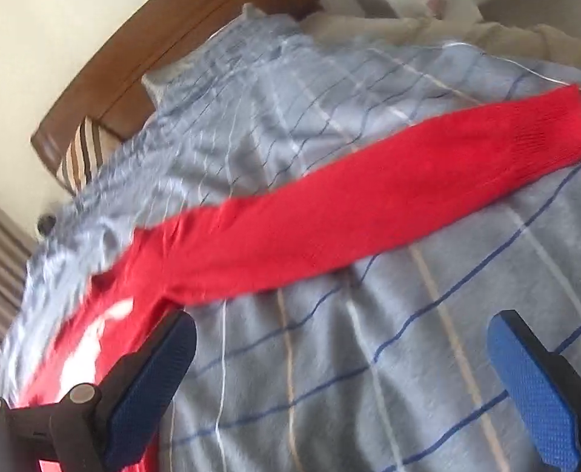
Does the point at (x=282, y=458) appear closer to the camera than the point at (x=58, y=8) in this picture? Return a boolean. true
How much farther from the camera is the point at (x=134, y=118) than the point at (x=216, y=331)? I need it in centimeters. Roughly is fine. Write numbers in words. one hundred fifty-six centimetres
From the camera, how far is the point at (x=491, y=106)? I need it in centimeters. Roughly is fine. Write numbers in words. nineteen centimetres
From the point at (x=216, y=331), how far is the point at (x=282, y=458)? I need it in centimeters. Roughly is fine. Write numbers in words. eleven centimetres
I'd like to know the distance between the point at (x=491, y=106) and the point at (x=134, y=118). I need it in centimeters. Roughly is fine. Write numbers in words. one hundred ninety-seven centimetres
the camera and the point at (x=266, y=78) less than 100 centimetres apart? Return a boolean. true
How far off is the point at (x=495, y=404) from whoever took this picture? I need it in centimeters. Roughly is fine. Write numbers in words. eleven centimetres
